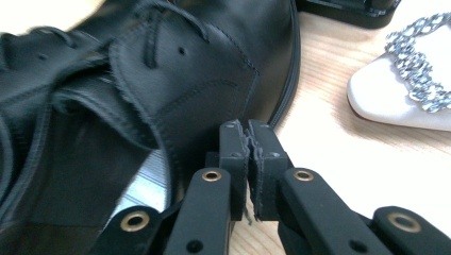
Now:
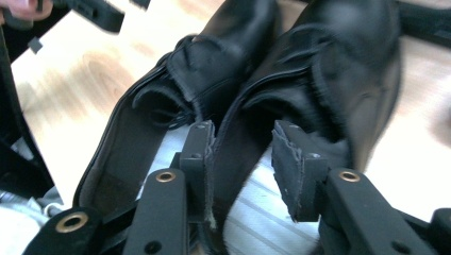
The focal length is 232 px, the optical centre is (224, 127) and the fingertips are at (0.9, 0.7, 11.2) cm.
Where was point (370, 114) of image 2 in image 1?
[236, 104]
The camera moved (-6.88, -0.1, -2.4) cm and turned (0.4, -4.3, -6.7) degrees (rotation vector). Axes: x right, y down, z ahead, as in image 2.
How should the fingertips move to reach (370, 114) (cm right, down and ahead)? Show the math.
Same point in image 1: (236, 104)
Lens distortion: small
Corrected for the turn = (236, 104) rotated by (-0.4, 4.3, 6.7) degrees = (256, 108)
Parallax in x = 256 - 370 = -114 px
Pixels from centre = 256 - 224 = 32 px
Depth = (focal length * move right - pixels from centre * move ahead) / parallax = (232 * (-6.88) - 32 * (-2.4)) / (-114) = (-1596.16 - (-76.8)) / (-114) = -1519.36 / (-114) = 13.3 cm
Right of the camera = (x - centre x) * depth / focal length = (370 - 224) * 13.3 / 232 = 8.4 cm
Down from the camera = (y - centre y) * depth / focal length = (114 - 127) * 13.3 / 232 = -0.7 cm
Offset = (right, down, depth) - fingertips = (8.4, -0.7, 13.3) - (0.9, 0.7, 11.2) = (7.5, -1.4, 2.1) cm
Between the fingers? no
